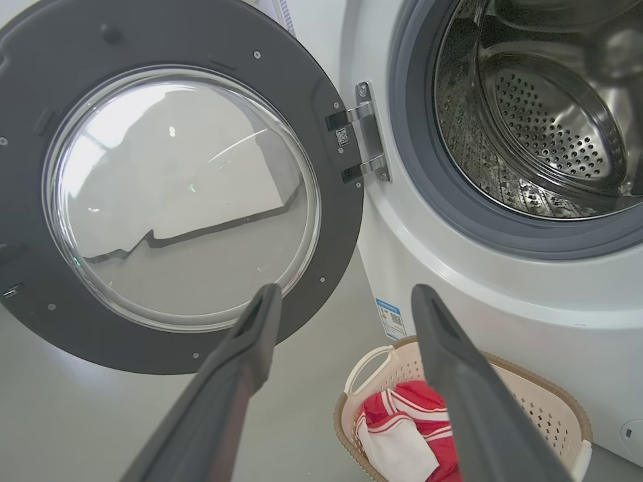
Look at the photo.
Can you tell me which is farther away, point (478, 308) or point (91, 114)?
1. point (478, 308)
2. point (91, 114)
1. point (478, 308)
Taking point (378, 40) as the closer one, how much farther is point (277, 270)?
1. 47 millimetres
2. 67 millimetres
2. 67 millimetres
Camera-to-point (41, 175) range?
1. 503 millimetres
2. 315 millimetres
2. 315 millimetres
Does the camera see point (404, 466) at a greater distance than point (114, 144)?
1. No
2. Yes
2. Yes
